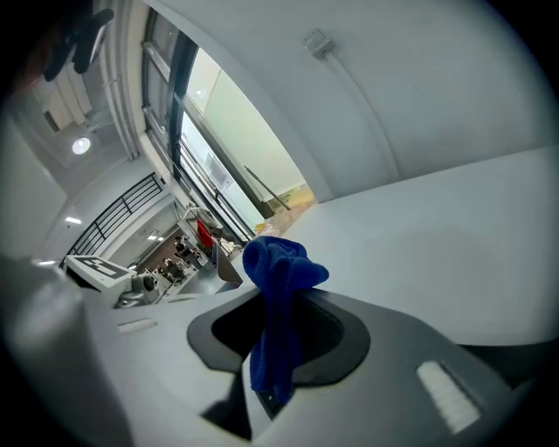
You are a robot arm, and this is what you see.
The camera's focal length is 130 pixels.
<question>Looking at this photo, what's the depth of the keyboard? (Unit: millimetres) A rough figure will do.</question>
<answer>not in the image</answer>
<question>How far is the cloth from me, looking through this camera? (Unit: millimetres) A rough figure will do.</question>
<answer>about 94 mm</answer>
